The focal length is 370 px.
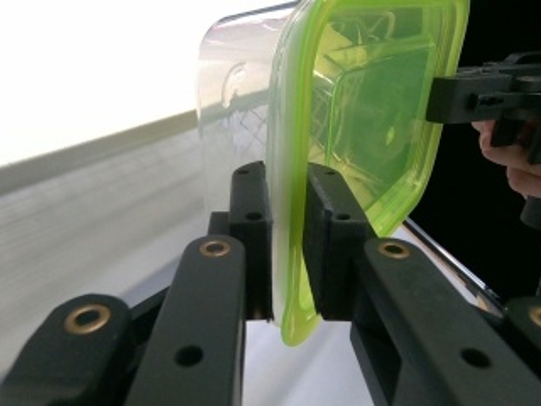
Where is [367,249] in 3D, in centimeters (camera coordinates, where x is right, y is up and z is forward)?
(2.0, -1.0, 7.7)

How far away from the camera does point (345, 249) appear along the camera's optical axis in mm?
84

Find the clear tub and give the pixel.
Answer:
[239,102]

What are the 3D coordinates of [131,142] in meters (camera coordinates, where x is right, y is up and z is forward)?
(-0.157, 0.068, 0.409)

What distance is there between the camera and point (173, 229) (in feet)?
1.198

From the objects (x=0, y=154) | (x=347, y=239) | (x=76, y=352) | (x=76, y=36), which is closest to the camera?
(x=76, y=352)

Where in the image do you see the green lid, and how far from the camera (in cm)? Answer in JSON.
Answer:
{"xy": [372, 109], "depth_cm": 18.9}

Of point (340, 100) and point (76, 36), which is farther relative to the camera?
point (76, 36)

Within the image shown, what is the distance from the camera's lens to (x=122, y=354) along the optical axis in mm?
56

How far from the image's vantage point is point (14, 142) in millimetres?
343

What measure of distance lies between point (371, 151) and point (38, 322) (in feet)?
0.865

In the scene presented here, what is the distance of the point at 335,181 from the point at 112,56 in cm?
49.4

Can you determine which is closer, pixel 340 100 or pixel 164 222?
pixel 340 100

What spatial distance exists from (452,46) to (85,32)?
49.2 cm

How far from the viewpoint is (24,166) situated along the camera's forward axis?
0.331 metres

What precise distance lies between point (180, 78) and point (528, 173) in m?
0.448

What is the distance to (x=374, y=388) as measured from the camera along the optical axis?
0.074 meters

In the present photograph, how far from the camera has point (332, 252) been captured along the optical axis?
0.277ft

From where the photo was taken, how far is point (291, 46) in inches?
3.72
